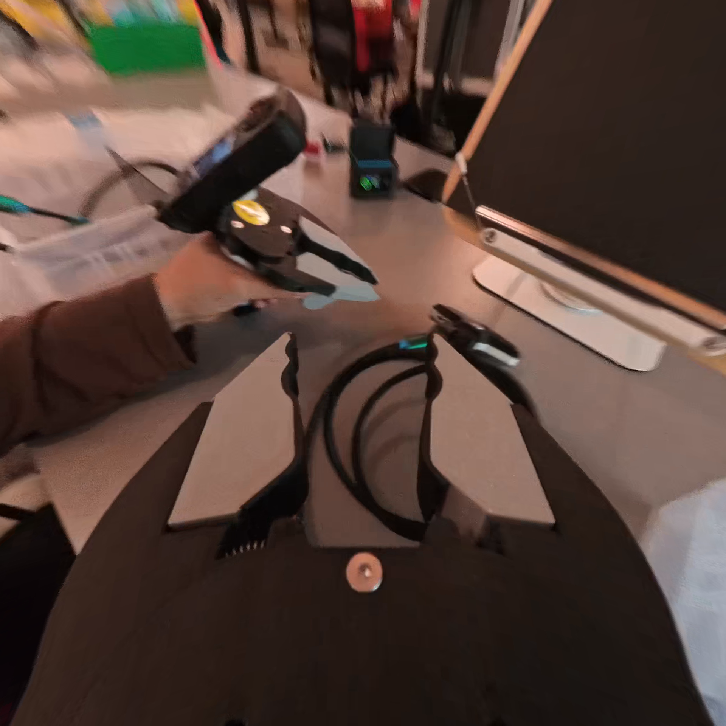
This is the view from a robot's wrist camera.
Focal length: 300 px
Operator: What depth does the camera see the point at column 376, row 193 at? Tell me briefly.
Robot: From the lens, the point at column 376, row 193 is about 500mm away.
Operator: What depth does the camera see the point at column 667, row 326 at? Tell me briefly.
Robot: From the lens, the point at column 667, row 326 is about 240mm away.
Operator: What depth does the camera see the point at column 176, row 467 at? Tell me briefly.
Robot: From the lens, the point at column 176, row 467 is about 71mm away.
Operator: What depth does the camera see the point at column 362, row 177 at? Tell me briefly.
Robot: From the lens, the point at column 362, row 177 is about 475mm away.
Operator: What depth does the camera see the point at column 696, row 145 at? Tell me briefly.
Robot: From the lens, the point at column 696, row 145 is about 221mm away.
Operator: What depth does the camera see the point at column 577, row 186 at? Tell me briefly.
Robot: From the lens, the point at column 577, row 186 is about 259mm away.
